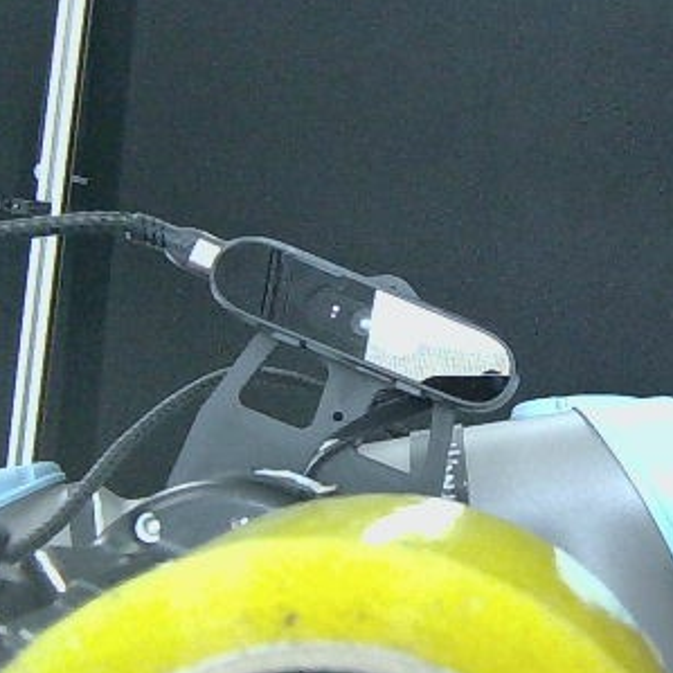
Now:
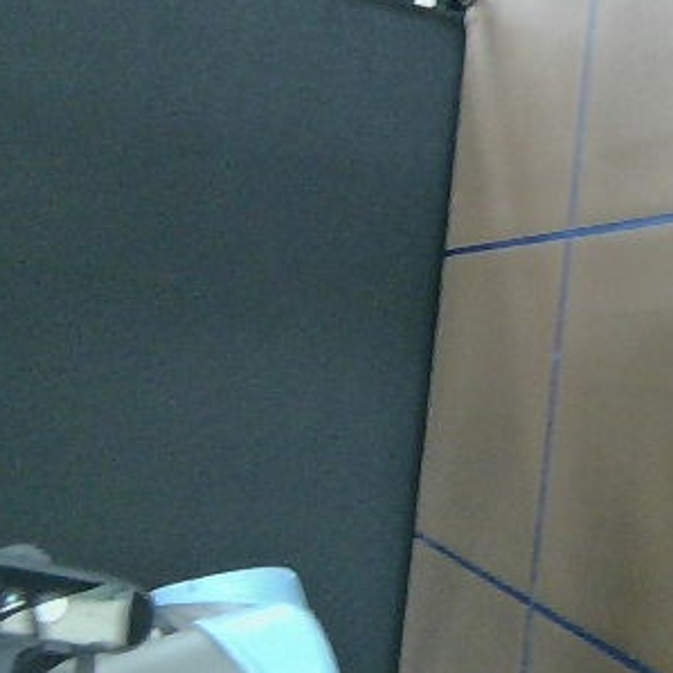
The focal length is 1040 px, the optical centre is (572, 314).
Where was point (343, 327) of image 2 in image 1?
out of view
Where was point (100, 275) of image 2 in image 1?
[458, 133]
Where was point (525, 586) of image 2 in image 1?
out of view
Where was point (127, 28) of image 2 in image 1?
out of view
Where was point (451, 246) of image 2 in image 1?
out of view
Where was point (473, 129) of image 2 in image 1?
out of view
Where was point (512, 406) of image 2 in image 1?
out of view
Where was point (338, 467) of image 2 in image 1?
out of view
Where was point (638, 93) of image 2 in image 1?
out of view
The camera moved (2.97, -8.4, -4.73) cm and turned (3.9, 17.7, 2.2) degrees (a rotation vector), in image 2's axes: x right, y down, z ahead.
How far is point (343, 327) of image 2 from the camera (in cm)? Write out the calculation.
In image 1: out of view, so can't triangulate
Depth by eye ≈ 145.1 cm
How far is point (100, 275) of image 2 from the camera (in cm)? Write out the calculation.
In image 1: (458, 133)
Lens distortion: small
Corrected for the turn = (458, 133) rotated by (-3.9, -17.7, -2.2) degrees = (107, 204)
Disparity in y = 204 - 275 = -71 px
Pixels from centre = 204 - 314 = -110 px
Depth = (focal length * move down - pixels from centre * move ahead) / disparity = (1040 * (-8.4) - (-110) * (-4.73)) / (-71) = (-8736 - 520.3) / (-71) = -9256.3 / (-71) = 130.4 cm
